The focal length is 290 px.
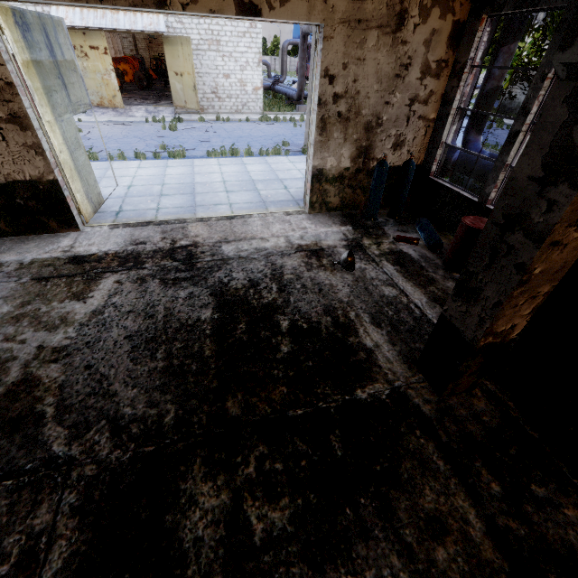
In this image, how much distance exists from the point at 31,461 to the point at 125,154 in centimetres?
1254

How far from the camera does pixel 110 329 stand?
14.5 ft

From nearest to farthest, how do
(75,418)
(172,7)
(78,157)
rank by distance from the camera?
(75,418)
(172,7)
(78,157)

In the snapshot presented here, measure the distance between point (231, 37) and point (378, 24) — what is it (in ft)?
61.8

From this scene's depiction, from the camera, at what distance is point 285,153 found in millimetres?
13008

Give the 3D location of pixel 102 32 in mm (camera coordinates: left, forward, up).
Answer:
(10869, 16844, 14975)

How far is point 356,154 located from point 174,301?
223 inches

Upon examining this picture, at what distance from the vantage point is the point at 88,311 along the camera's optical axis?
15.4ft

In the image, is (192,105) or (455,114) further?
(192,105)

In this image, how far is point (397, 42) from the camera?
20.0 feet

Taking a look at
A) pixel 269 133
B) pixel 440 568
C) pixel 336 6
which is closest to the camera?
pixel 440 568

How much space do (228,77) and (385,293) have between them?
2254cm

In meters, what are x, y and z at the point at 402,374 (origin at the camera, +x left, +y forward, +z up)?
(-1.56, 3.99, -1.18)

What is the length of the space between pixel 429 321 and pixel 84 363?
5220mm

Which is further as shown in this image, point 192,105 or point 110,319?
point 192,105

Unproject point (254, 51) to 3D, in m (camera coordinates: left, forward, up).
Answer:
(2.44, 20.25, 16.61)

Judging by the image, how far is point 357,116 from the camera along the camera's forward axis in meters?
6.78

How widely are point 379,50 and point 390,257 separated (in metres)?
4.36

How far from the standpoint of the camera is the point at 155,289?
520 cm

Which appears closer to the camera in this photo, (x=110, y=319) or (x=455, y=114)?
(x=110, y=319)

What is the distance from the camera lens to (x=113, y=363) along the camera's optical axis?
155 inches

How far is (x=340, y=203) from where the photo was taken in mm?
8062

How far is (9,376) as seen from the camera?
373cm
